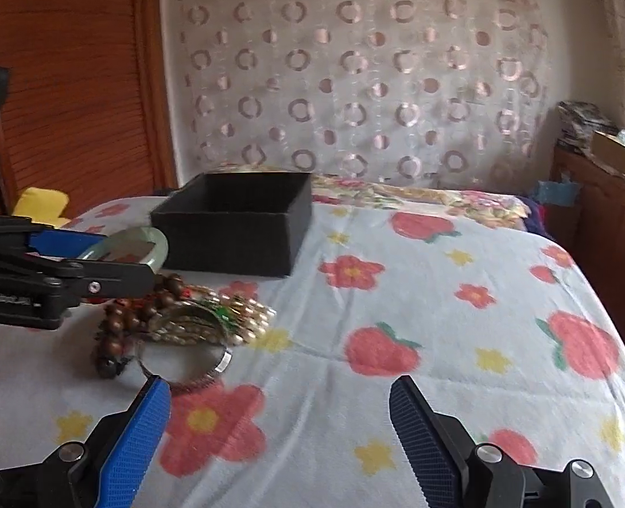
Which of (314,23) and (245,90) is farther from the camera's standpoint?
(245,90)

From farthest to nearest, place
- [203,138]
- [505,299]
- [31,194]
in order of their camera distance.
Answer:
[203,138]
[31,194]
[505,299]

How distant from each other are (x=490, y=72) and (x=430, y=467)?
7.184 ft

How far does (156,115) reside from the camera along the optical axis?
4.178ft

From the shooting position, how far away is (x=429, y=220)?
410mm

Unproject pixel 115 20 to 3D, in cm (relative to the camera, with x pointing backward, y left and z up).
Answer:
(-93.5, 67.9, 88.5)

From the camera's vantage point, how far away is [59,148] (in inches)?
32.96

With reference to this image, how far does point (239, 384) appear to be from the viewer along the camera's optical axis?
194 millimetres

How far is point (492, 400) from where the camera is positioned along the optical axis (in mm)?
177

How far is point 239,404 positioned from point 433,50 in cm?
211.8

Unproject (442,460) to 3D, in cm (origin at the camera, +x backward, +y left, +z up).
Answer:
(-7.3, -3.4, -5.0)

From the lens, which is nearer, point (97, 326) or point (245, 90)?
point (97, 326)

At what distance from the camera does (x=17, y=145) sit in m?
0.676

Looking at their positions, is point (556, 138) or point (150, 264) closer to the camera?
point (150, 264)

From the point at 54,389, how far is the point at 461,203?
1.338 meters

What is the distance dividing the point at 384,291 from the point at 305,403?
0.126m

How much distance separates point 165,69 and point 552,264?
2464 millimetres

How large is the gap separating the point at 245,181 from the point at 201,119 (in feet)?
6.828

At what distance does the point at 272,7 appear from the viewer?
5.779 feet

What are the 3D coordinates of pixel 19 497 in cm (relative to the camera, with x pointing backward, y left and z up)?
(-4.1, 6.1, -5.0)

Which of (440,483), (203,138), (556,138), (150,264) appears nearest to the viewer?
(440,483)

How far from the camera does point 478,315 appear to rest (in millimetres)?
249

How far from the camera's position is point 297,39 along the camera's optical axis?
1.843m
